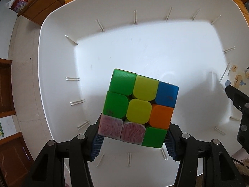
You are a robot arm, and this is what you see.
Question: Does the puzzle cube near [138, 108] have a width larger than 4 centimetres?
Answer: no

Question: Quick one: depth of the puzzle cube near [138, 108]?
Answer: 80 millimetres

